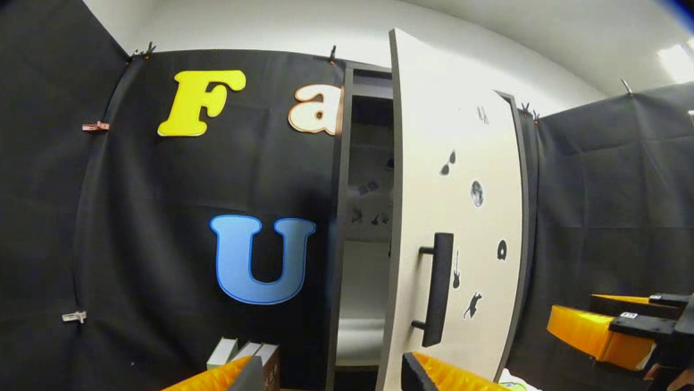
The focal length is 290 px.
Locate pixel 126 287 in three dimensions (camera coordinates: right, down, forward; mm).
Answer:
(-731, 327, 691)

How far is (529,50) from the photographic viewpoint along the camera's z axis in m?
1.355

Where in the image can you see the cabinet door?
(452, 256)

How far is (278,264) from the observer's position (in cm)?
84.6

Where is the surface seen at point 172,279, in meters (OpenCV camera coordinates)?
(-0.555, 0.292, 0.750)

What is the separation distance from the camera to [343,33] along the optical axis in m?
1.115

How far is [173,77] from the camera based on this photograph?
878 mm

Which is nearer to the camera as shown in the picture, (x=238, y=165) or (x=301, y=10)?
(x=238, y=165)

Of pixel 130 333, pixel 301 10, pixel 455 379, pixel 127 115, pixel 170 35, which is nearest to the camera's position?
pixel 455 379

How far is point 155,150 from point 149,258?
41.5cm

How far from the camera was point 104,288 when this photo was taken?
0.654 meters

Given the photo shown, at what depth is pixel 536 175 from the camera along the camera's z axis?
1.199 meters

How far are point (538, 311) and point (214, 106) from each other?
166.9 centimetres

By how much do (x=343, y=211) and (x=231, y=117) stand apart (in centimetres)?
67.4

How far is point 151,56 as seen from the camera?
2.837 ft

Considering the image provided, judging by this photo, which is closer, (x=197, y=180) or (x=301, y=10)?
(x=197, y=180)

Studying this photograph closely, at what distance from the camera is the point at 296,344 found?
80.1 centimetres

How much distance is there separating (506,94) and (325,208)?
660 mm
